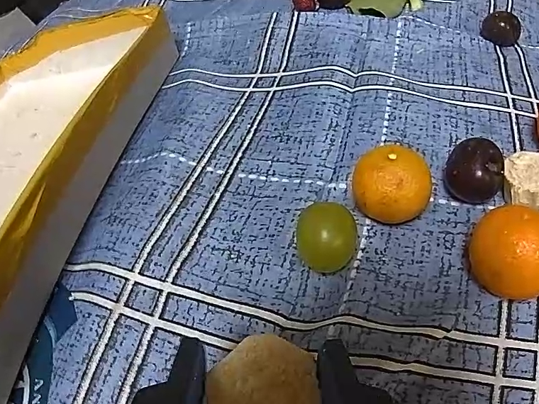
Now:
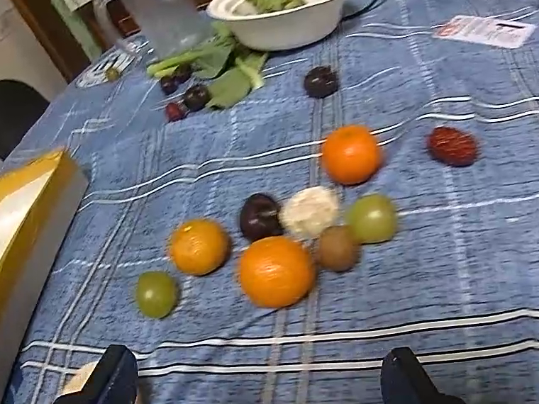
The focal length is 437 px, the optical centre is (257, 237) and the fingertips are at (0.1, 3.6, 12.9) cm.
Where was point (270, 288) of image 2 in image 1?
[530, 276]
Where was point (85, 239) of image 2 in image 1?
[182, 127]
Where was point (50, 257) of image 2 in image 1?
[123, 140]
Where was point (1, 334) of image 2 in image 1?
[45, 242]
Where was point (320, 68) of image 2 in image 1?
[506, 13]
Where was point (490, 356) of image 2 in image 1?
out of view
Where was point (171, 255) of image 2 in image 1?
[352, 184]
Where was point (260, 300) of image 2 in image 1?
[501, 286]
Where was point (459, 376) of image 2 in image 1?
out of view
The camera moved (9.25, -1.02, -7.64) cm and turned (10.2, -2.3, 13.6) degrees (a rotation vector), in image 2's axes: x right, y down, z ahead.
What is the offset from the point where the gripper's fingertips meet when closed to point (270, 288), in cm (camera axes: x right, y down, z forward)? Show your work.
In image 1: (530, 276)
Lens distortion: too large to triangulate
Estimated depth: about 19.7 cm
Right of the camera = (x - centre x) * depth / focal length = (270 - 257) * 19.7 / 437 = 0.6 cm
Down from the camera = (y - centre y) * depth / focal length = (288 - 237) * 19.7 / 437 = 2.3 cm
From the fingertips = (right, down, depth) - fingertips = (0.6, 2.3, 19.7) - (0.1, 3.6, 12.9) = (0.5, -1.3, 6.8) cm
Between the fingers? no
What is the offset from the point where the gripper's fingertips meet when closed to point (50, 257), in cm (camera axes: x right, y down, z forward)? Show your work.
In image 1: (123, 140)
Lens distortion: too large to triangulate
Estimated depth: about 32.0 cm
Right of the camera: about -16.5 cm
Down from the camera: about 1.6 cm
From the fingertips = (right, down, depth) - fingertips = (-16.5, 1.6, 32.0) - (0.1, 3.6, 12.9) = (-16.6, -2.0, 19.1) cm
Between the fingers? no
